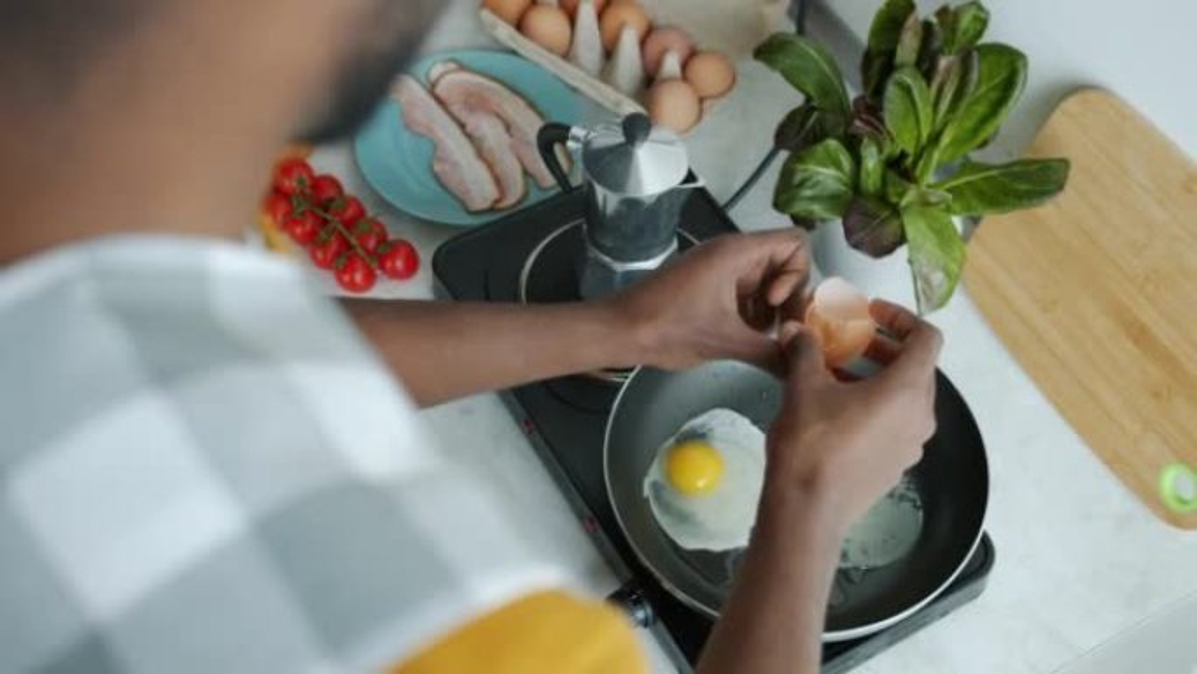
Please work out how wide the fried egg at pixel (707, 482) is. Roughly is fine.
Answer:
9 centimeters
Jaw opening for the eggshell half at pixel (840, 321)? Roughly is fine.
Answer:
4 centimeters
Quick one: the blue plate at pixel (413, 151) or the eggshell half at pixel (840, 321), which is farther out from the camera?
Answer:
the blue plate
